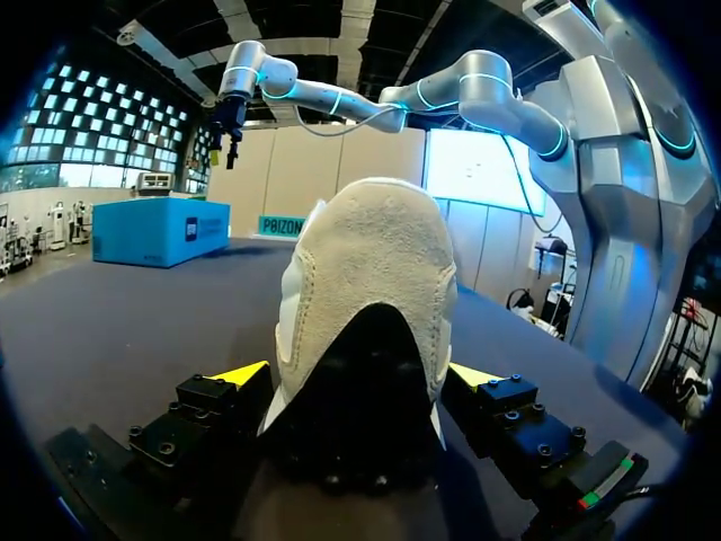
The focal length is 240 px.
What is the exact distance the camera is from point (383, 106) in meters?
0.622

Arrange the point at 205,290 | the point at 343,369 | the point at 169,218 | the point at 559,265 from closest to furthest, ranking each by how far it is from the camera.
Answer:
the point at 343,369 → the point at 205,290 → the point at 169,218 → the point at 559,265

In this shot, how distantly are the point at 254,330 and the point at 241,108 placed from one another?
0.568m

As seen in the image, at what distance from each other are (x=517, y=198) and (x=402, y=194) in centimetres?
197.5

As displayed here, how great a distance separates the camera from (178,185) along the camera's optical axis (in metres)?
4.384

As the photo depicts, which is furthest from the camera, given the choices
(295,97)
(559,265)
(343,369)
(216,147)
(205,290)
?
(559,265)

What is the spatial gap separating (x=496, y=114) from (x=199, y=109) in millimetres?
6963

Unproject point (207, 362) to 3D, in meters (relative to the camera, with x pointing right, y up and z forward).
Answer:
(-0.114, -0.065, 0.146)

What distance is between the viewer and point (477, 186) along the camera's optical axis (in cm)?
167.2

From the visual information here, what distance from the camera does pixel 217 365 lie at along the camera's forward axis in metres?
0.146

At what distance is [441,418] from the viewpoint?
0.123 m

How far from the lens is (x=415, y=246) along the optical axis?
0.067 meters

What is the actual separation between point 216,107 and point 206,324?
554 millimetres

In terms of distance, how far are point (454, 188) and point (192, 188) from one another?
19.136ft

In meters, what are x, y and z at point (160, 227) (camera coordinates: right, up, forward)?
(-0.384, 0.095, 0.336)

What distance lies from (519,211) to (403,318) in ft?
6.662

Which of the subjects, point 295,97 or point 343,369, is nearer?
point 343,369

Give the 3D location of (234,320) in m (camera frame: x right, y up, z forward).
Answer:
(-0.129, -0.047, 0.223)

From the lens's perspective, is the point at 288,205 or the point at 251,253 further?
the point at 288,205

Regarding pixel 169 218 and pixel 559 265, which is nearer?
pixel 169 218

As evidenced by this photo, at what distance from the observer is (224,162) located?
7.370ft

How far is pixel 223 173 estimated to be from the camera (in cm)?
227.3

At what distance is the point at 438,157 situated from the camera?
1.812 meters
